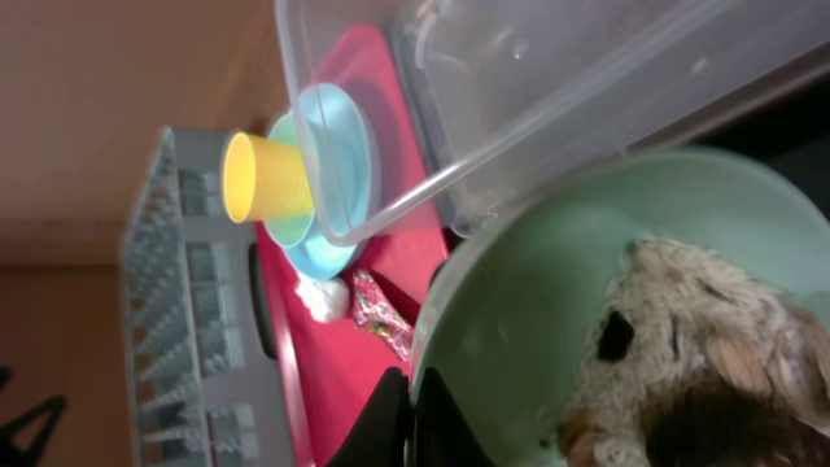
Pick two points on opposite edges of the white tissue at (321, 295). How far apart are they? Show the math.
Actual span ≈ 3.5 cm
Edge pixels: (320, 321), (323, 282)
Apparent span = √((323 - 320)² + (321 - 282)²) = 39 px
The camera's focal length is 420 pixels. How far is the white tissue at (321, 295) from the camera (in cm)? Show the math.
Distance = focal length · actual span / apparent span = 420 · 3.5 / 39 = 37.7 cm
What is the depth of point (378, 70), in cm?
30.4
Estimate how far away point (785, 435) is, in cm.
10.4
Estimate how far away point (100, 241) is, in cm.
98.6
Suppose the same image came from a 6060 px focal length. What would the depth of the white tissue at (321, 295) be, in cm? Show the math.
Distance = focal length · actual span / apparent span = 6060 · 3.5 / 39 = 543.8 cm
